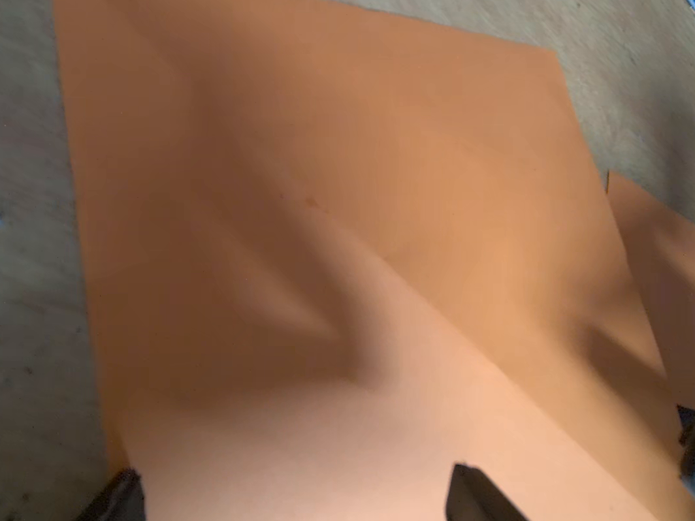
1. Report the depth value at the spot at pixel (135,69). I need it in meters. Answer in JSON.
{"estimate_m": 0.097}
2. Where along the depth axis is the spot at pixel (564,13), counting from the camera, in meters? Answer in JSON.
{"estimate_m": 0.207}
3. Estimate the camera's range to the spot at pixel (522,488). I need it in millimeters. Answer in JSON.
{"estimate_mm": 163}
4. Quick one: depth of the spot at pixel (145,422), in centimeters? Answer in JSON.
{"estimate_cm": 9.7}
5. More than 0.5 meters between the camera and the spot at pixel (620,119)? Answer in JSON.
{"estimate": false}
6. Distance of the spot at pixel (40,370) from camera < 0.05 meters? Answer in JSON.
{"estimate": false}
